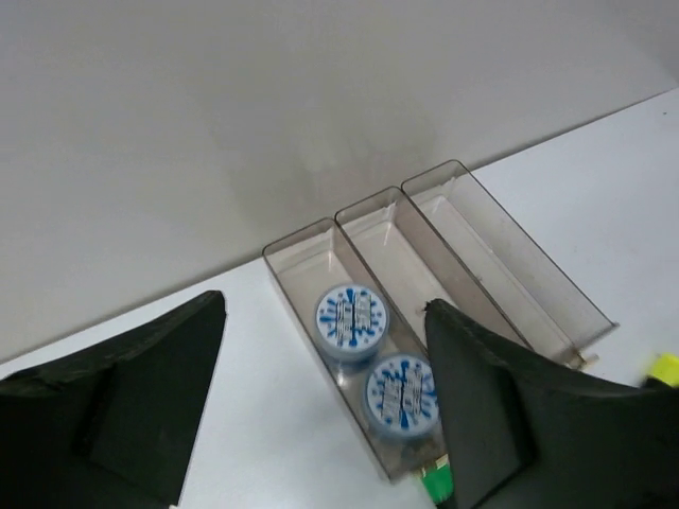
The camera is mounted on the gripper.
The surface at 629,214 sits 49.6 cm from the camera.
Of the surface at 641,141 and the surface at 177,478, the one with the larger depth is the surface at 641,141.
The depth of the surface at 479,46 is 34.9 cm.
